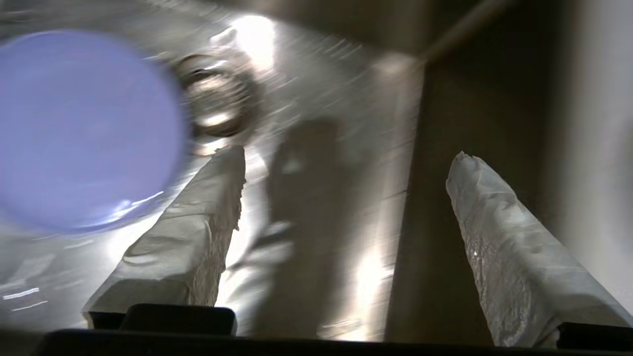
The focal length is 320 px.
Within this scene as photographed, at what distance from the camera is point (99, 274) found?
1.186 feet

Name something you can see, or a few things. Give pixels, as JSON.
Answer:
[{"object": "plate", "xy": [84, 129]}]

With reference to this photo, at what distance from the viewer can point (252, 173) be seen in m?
0.398
